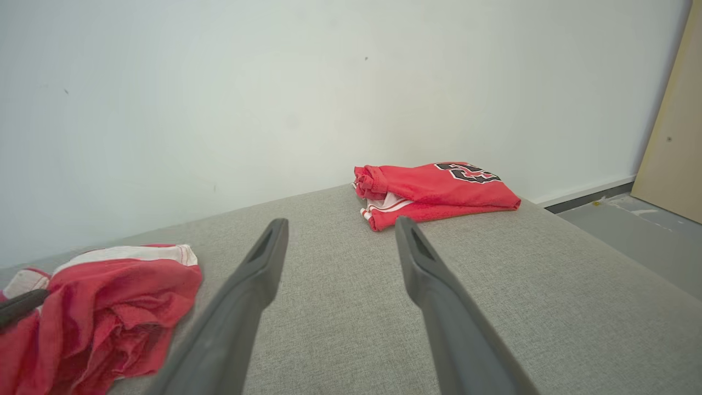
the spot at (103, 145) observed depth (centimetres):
51.8
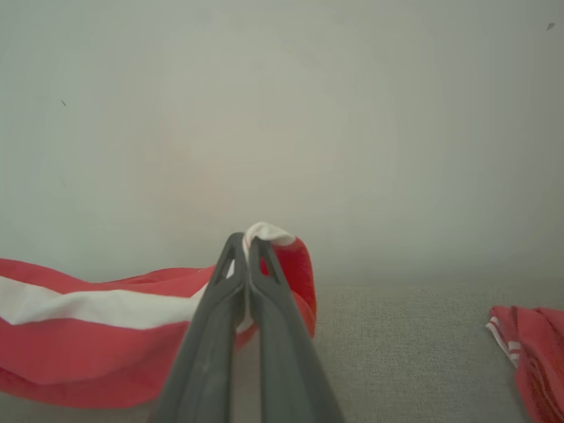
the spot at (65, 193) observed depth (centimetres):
47.7
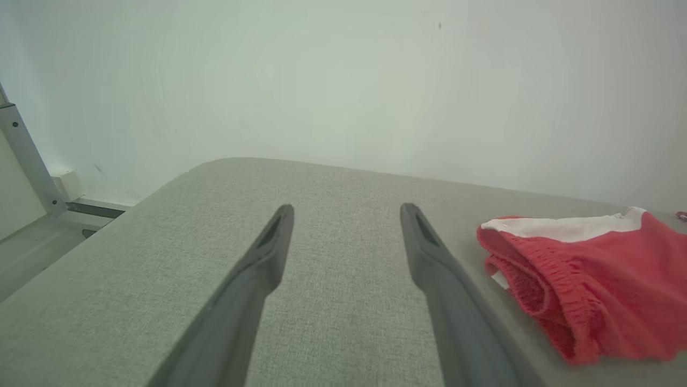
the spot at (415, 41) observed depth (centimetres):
50.0
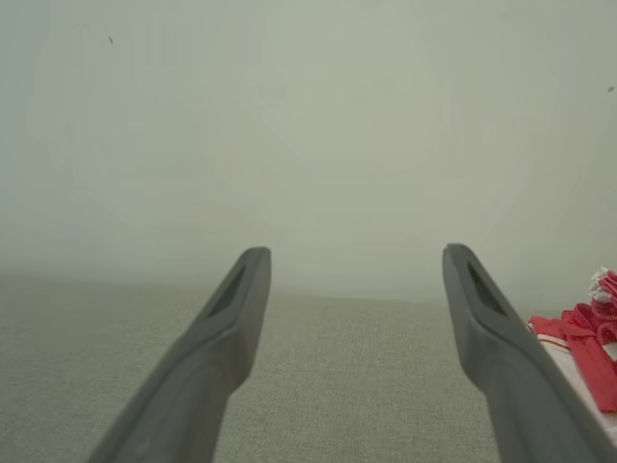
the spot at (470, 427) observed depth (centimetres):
26.8
